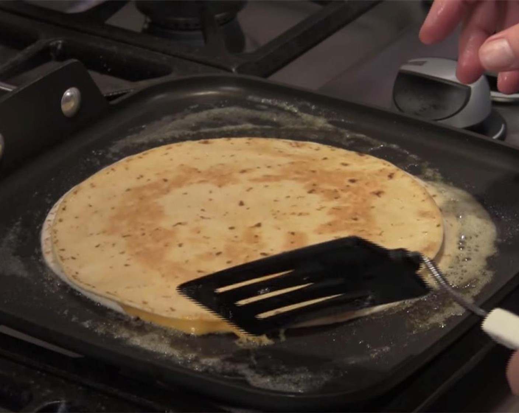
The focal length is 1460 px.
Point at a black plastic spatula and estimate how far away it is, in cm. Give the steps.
Location: (312, 280)
Edges: (184, 295), (418, 268)
Span in pixels = √((418 − 184)² + (295 − 268)²) = 236 px
Physical span ≈ 10.6 cm
Distance = focal length × physical span / span in pixels = 1460 × 10.6 / 236 = 65.6 cm
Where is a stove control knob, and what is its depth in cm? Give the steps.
Location: (441, 93)
Edges: (396, 79), (490, 109)
Span in pixels = √((490 − 396)² + (109 − 79)²) = 99 px
Physical span ≈ 5.7 cm
Distance = focal length × physical span / span in pixels = 1460 × 5.7 / 99 = 84.1 cm
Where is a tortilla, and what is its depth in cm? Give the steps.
Location: (226, 218)
Edges: (51, 243), (422, 187)
Span in pixels = √((422 − 51)² + (243 − 187)²) = 375 px
Physical span ≈ 19.1 cm
Distance = focal length × physical span / span in pixels = 1460 × 19.1 / 375 = 74.4 cm
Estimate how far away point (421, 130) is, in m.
0.805
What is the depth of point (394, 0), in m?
1.089
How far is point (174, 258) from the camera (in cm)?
71.2
